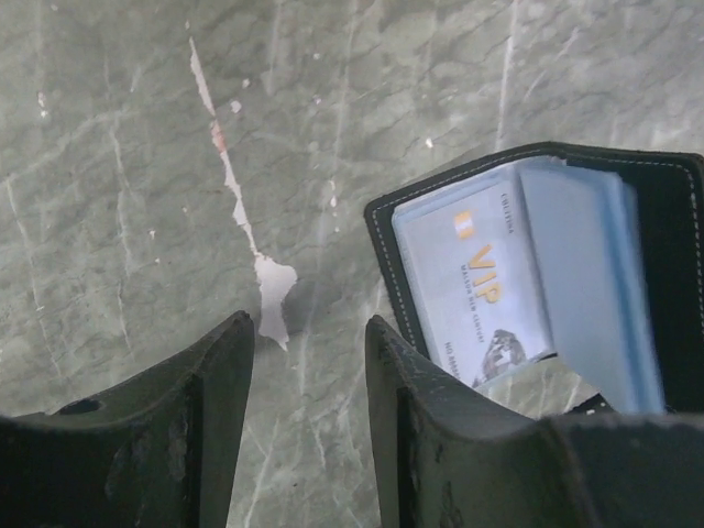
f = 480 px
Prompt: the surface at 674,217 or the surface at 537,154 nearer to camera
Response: The surface at 674,217.

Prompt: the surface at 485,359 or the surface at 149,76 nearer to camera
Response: The surface at 149,76.

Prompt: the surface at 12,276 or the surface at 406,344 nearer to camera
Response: The surface at 406,344.

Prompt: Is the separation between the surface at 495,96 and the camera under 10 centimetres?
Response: Nope.

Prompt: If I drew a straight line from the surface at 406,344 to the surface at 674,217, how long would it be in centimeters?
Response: 9.4 centimetres.

